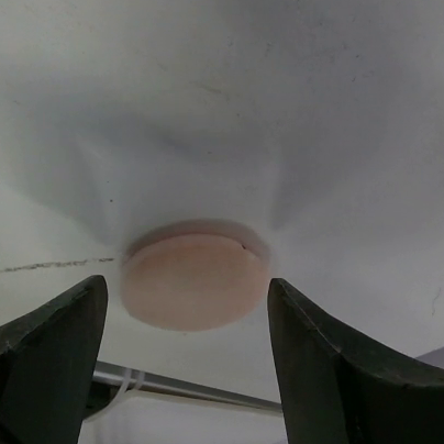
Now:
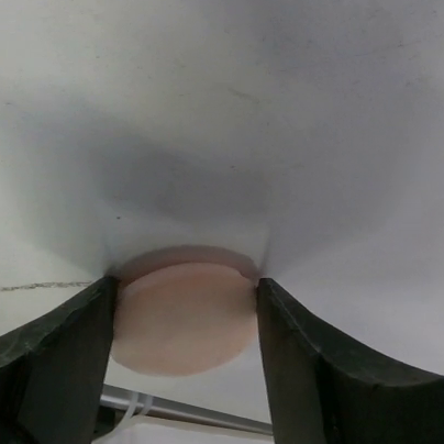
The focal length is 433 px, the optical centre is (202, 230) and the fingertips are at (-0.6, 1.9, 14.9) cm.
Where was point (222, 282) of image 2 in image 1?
[222, 252]
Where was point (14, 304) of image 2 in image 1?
[18, 285]
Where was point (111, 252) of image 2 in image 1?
[111, 230]
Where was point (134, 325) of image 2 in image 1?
[138, 294]
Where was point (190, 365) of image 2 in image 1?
[192, 327]
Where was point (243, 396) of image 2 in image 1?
[235, 370]
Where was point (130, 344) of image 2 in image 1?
[135, 309]
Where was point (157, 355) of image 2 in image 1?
[162, 319]
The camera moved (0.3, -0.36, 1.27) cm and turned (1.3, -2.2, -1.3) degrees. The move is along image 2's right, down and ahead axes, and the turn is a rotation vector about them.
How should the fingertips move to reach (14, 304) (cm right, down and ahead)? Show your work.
Match in image 1: (18, 285)
Lens distortion: small
Corrected for the turn = (18, 285) rotated by (-1.3, 2.2, 1.3) degrees = (36, 290)
Disparity in x = 36 - 14 = 22 px
Pixels from centre = 36 - 202 = -166 px
Depth = (focal length * move right - pixels from centre * move ahead) / disparity = (433 * 0.3 - (-166) * 1.27) / 22 = (129.9 - (-210.82)) / 22 = 340.72 / 22 = 15.5 cm
Right of the camera = (x - centre x) * depth / focal length = (14 - 202) * 15.5 / 433 = -6.7 cm
Down from the camera = (y - centre y) * depth / focal length = (304 - 230) * 15.5 / 433 = 2.6 cm
From the fingertips = (right, down, depth) - fingertips = (-6.7, 2.6, 15.5) - (-0.6, 1.9, 14.9) = (-6.1, 0.7, 0.6) cm
Between the fingers? no
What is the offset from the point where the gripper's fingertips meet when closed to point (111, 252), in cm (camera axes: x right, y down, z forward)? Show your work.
Match in image 1: (111, 230)
Lens distortion: small
Corrected for the turn = (111, 230) rotated by (-1.3, 2.2, 1.3) degrees = (128, 238)
Disparity in x = 128 - 111 = 17 px
Pixels from centre = 128 - 202 = -74 px
Depth = (focal length * move right - pixels from centre * move ahead) / disparity = (433 * 0.3 - (-74) * 1.27) / 17 = (129.9 - (-93.98)) / 17 = 223.88 / 17 = 13.2 cm
Right of the camera = (x - centre x) * depth / focal length = (111 - 202) * 13.2 / 433 = -2.8 cm
Down from the camera = (y - centre y) * depth / focal length = (252 - 230) * 13.2 / 433 = 0.7 cm
From the fingertips = (right, down, depth) - fingertips = (-2.8, 0.7, 13.2) - (-0.6, 1.9, 14.9) = (-2.2, -1.2, -1.7) cm
Between the fingers? no
